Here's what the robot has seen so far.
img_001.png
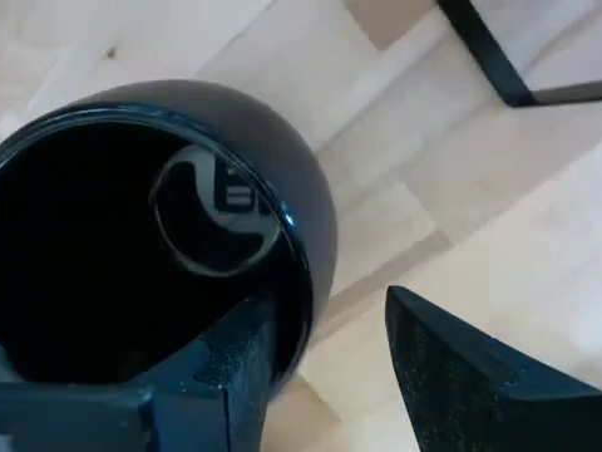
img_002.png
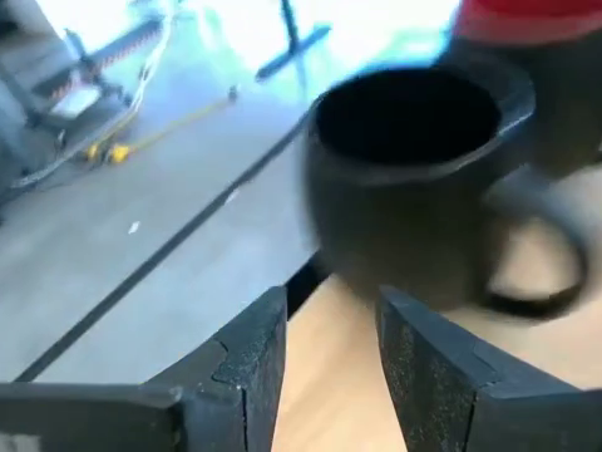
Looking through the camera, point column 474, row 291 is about 18.5 centimeters away.
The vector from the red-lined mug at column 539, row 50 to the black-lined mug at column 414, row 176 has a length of 10.9 centimeters.
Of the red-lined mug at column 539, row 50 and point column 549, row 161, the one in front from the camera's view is the red-lined mug at column 539, row 50.
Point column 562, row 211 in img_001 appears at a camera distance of 19.7 centimeters.
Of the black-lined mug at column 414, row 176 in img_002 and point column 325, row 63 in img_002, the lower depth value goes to the black-lined mug at column 414, row 176 in img_002.
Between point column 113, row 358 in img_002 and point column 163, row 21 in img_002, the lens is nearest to point column 113, row 358 in img_002.
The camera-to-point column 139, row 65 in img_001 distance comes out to 18.2 centimeters.
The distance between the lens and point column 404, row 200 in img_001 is 19.6 centimeters.
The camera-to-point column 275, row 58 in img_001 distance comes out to 18.1 centimeters.
